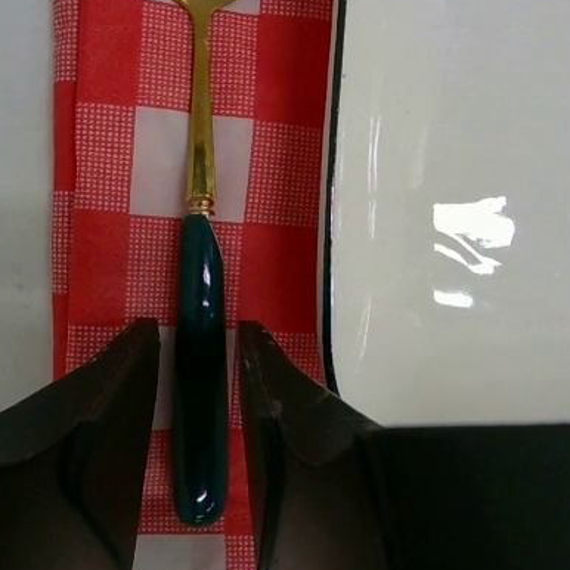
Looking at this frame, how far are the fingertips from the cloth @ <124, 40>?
7.8 centimetres
